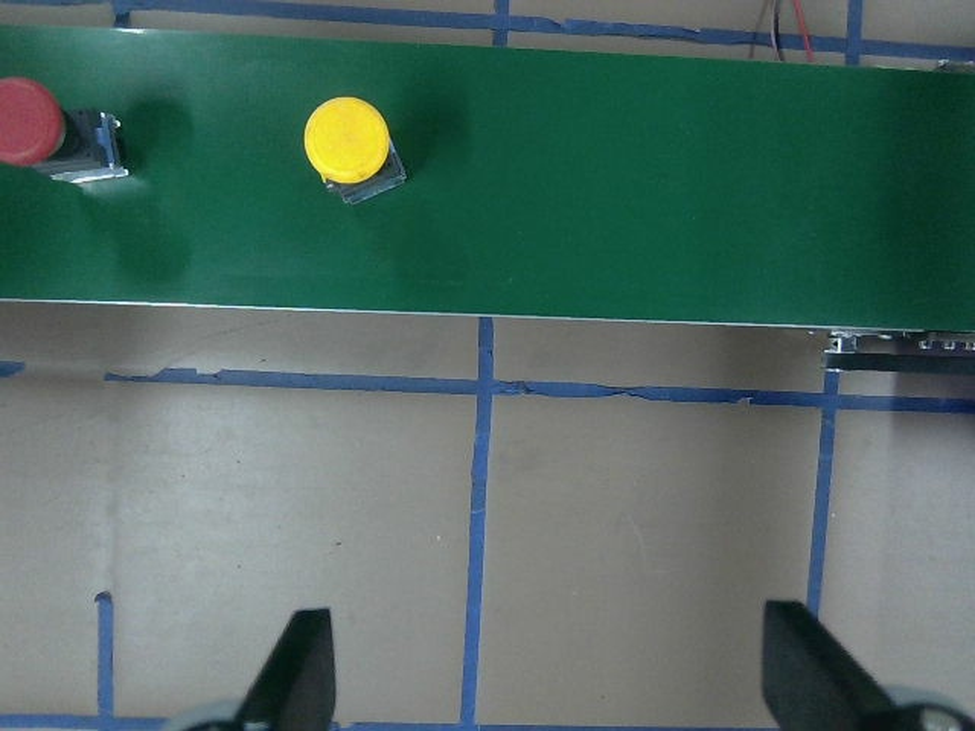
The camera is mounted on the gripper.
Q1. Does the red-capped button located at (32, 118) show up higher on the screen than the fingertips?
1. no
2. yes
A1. 2. yes

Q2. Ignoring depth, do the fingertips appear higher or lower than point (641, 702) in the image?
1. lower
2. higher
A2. 2. higher

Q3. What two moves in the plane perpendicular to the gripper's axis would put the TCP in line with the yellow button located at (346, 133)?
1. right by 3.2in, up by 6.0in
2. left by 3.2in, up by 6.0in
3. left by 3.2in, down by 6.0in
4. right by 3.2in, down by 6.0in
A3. 2. left by 3.2in, up by 6.0in

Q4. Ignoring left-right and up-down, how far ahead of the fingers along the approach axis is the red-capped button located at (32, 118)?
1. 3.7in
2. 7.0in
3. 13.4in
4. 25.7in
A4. 2. 7.0in

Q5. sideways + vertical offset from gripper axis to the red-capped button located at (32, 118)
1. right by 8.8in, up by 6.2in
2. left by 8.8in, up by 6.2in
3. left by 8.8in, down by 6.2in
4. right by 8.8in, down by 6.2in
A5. 2. left by 8.8in, up by 6.2in

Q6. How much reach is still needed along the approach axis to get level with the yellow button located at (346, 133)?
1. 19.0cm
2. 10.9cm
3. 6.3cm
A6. 1. 19.0cm

